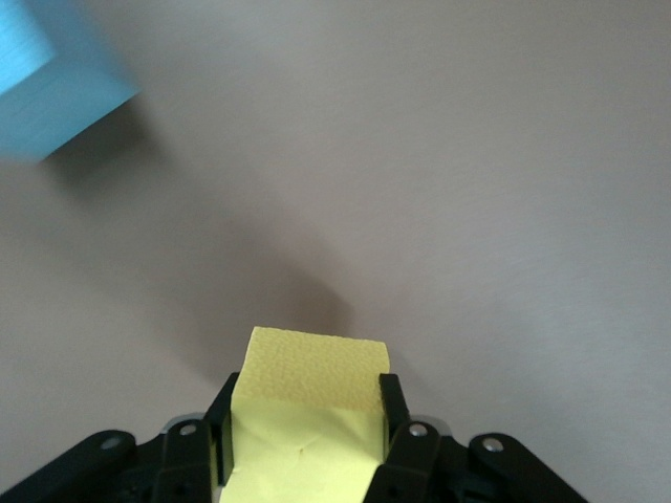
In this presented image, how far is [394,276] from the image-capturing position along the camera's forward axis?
0.212 meters

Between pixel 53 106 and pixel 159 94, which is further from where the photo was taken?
pixel 159 94

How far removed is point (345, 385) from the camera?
5.48 inches

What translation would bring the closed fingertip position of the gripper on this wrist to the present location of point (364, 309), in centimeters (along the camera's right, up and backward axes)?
(2.4, 3.4, -5.2)

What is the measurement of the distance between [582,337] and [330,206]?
0.151m

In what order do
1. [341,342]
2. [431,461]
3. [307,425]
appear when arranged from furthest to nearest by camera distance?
[341,342] → [307,425] → [431,461]

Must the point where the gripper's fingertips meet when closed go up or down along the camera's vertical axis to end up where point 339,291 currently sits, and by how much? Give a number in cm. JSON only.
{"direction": "up", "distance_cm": 4.3}

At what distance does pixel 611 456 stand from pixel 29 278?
338mm

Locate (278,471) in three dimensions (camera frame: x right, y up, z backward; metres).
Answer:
(-0.020, -0.072, -0.136)

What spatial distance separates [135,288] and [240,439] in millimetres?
123

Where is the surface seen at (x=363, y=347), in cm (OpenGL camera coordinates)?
(1.0, -3.6, -16.1)

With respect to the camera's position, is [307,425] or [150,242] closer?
[307,425]

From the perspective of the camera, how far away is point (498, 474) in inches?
3.77

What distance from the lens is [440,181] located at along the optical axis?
7.95 inches

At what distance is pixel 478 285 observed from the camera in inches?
8.33

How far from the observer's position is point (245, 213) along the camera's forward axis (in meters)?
0.208

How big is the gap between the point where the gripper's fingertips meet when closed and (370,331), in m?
0.064

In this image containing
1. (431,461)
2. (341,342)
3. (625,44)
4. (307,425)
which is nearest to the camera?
(431,461)

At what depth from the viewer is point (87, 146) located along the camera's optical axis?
0.203 meters

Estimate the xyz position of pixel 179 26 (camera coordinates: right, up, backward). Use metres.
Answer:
(-0.076, 0.109, -0.191)

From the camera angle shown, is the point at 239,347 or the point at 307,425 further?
the point at 239,347

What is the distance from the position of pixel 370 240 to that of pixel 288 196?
4.7 centimetres

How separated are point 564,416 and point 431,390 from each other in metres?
0.077

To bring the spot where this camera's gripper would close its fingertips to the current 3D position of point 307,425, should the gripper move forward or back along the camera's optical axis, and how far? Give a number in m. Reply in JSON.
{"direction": "back", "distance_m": 0.031}

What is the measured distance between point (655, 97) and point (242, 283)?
0.727 feet

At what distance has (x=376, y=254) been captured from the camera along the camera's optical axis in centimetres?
21.0

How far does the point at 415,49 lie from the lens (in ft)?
0.624
